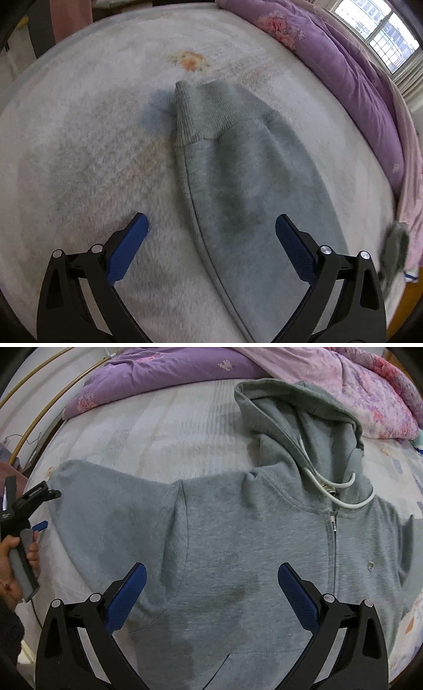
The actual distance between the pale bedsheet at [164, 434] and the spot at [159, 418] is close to 6.6 cm.
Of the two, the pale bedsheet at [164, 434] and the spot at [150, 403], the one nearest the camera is the pale bedsheet at [164, 434].
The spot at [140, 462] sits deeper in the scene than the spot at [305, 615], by 19.7 cm.
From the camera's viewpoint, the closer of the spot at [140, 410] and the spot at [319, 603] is the spot at [319, 603].
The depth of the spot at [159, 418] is 30.9 cm.
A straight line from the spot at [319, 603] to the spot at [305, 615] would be 1.3 cm long.
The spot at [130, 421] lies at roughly 32.0 cm from the camera.
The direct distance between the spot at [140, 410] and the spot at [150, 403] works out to 3.9 cm.
